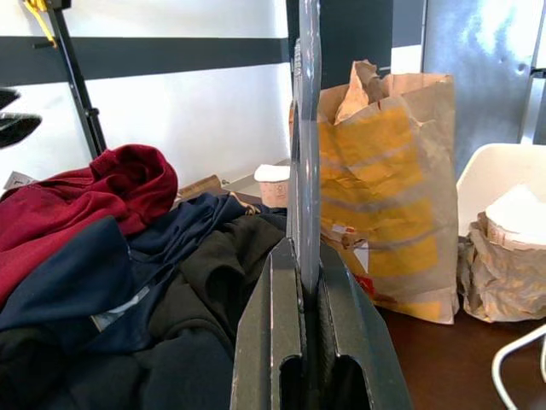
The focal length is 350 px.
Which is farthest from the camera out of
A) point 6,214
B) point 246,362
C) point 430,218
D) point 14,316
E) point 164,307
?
point 430,218

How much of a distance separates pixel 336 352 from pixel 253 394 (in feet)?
0.055

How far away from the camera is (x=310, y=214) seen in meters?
0.076

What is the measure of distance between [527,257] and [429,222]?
115 millimetres

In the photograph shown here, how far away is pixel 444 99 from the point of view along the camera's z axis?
1.299ft

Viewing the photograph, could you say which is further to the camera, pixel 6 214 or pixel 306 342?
pixel 6 214

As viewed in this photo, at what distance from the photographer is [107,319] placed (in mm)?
260

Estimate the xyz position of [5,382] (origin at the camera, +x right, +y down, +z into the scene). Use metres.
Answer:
(-0.163, 0.111, 0.206)

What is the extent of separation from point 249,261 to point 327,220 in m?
0.105

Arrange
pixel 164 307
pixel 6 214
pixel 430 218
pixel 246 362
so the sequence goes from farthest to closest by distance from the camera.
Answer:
pixel 430 218 > pixel 6 214 > pixel 164 307 > pixel 246 362

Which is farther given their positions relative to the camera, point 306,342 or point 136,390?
point 136,390

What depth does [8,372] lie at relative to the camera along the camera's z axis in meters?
0.207

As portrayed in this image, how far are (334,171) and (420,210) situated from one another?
0.336 ft

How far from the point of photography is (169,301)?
0.260 meters

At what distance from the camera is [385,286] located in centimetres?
39.8

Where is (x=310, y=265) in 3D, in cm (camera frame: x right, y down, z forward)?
(0.8, 1.5, 7.9)

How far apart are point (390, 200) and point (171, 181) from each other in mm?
234

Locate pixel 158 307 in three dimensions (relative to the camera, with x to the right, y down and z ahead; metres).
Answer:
(-0.091, 0.085, 0.264)

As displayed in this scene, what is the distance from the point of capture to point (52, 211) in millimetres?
316

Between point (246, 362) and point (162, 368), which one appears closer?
point (246, 362)

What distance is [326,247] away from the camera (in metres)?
0.090

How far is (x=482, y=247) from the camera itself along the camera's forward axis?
0.397 metres

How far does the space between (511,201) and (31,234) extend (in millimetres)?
509
